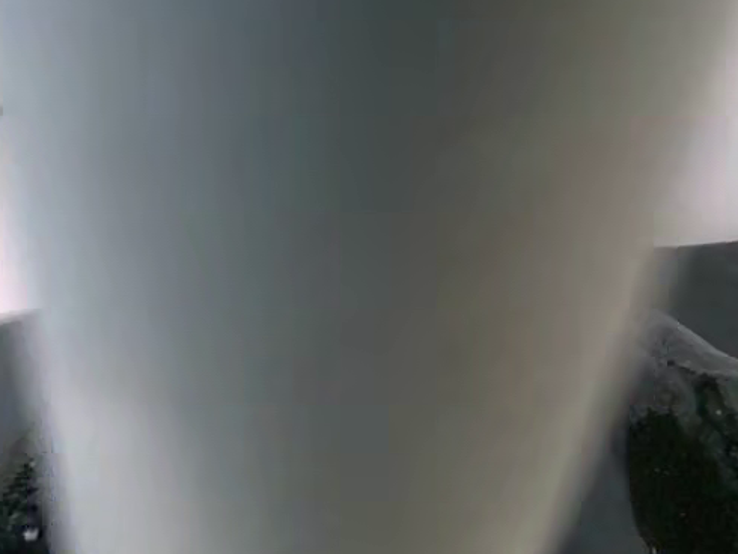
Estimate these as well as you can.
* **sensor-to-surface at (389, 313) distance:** 1.9 inches
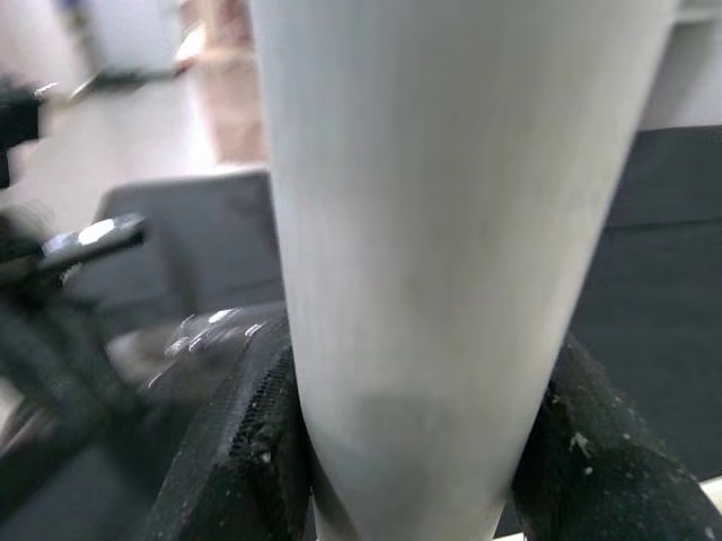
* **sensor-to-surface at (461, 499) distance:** 2.5 inches
